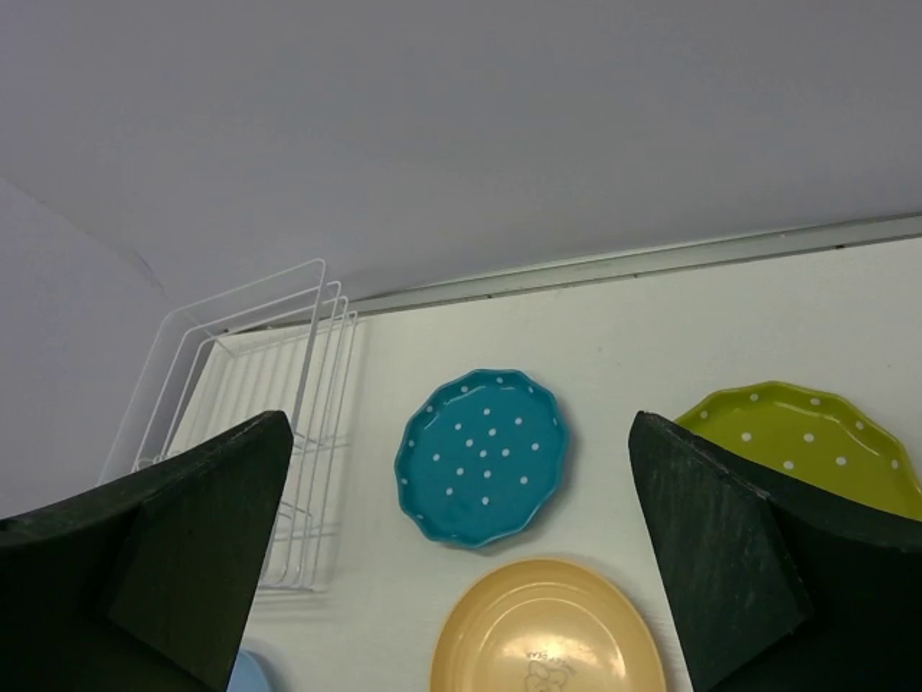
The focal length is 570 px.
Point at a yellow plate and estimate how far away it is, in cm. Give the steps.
Position in the image: (542, 626)
Edges: (445, 624), (644, 624)
Size in the image = 644 - 445 = 199 px
Physical size ≈ 17.0 cm
Depth = focal length × physical size / size in the image = 570 × 17.0 / 199 = 48.7 cm
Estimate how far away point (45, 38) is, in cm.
53.5
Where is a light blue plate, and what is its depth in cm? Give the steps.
Position in the image: (479, 464)
Edges: (421, 530), (539, 386)
Size in the image = √((539 - 421)² + (530 - 386)²) = 186 px
Physical size ≈ 19.0 cm
Depth = focal length × physical size / size in the image = 570 × 19.0 / 186 = 58.2 cm
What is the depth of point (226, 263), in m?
0.83
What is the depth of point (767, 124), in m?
0.50
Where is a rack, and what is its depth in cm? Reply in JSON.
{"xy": [222, 366], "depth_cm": 91.1}
